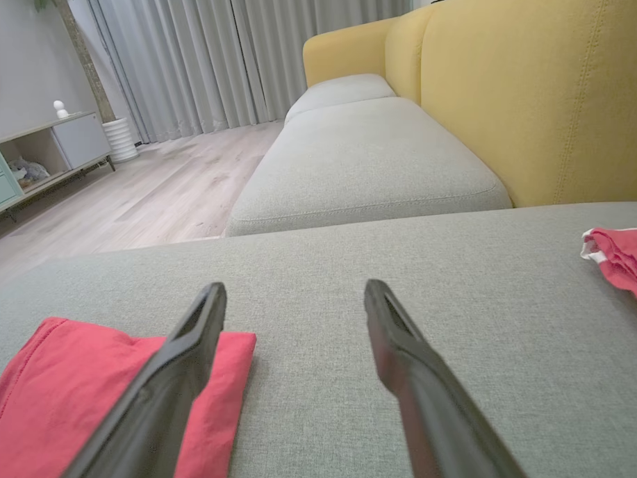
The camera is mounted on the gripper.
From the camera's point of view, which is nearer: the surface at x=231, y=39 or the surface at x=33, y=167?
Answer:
surface at x=33, y=167
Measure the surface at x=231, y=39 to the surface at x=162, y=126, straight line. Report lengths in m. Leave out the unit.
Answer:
1.17
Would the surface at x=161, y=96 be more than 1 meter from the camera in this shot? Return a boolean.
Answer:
True
